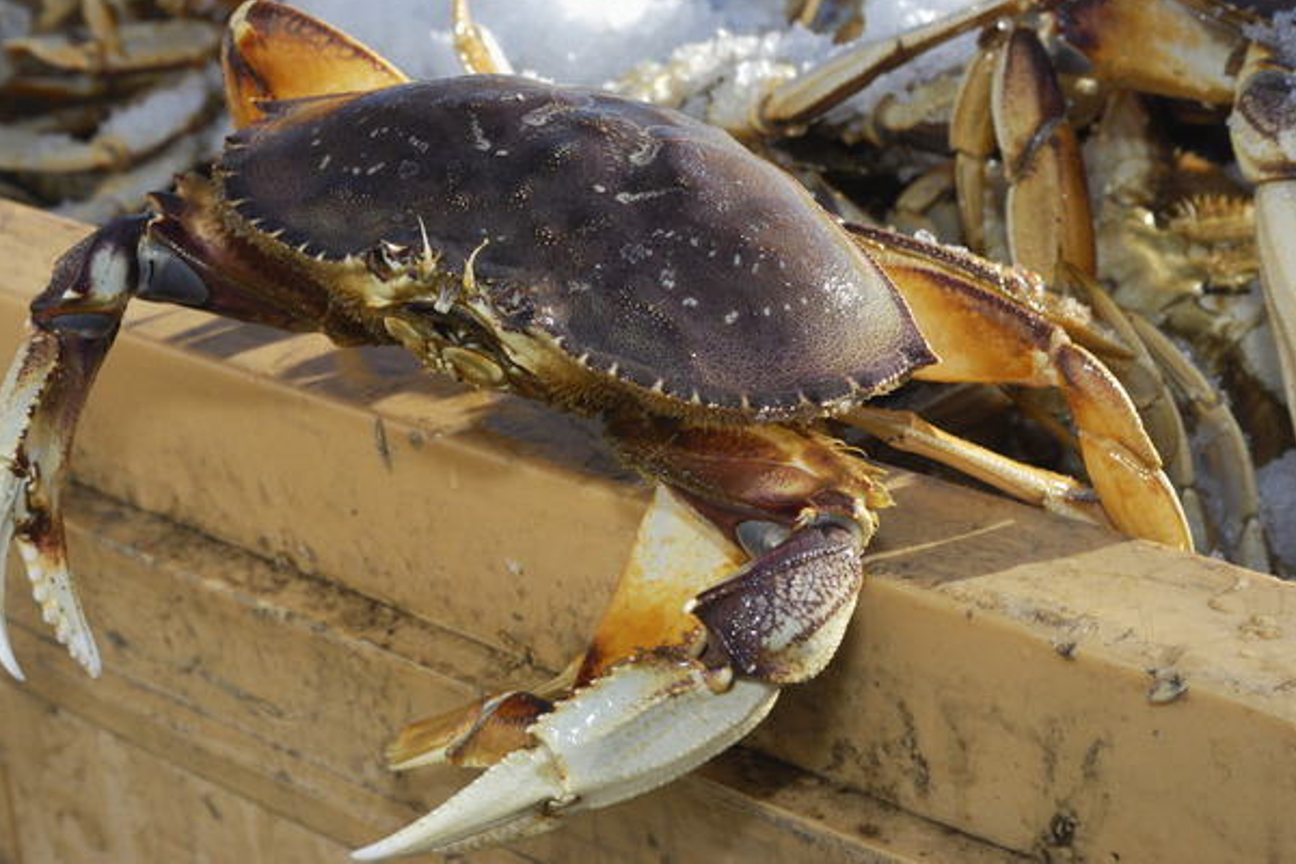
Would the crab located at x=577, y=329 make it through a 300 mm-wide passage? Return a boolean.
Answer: true
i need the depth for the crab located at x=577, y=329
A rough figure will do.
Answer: The crab located at x=577, y=329 lies at roughly 543 mm from the camera.
